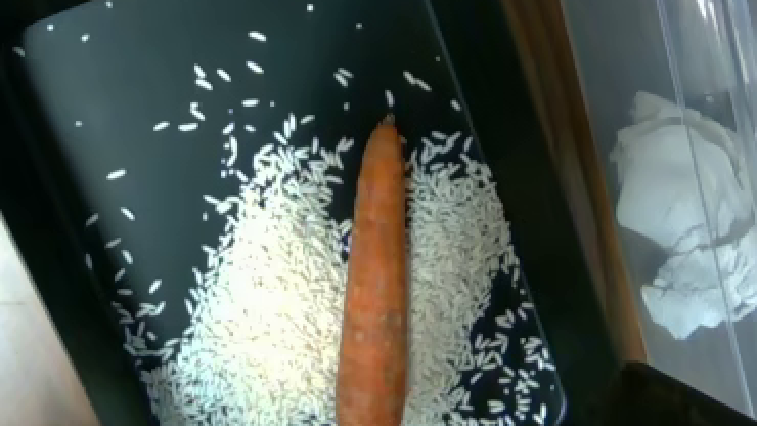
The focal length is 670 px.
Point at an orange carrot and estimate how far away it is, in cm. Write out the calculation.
Location: (375, 289)
Edge pixels: (346, 283), (408, 283)
Size in pixels = 408 - 346 = 62 px
Real size ≈ 2.4 cm
Depth = focal length · real size / size in pixels = 670 · 2.4 / 62 = 25.9 cm
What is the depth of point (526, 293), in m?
0.290
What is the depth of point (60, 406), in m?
0.271
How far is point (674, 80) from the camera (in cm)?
25.7
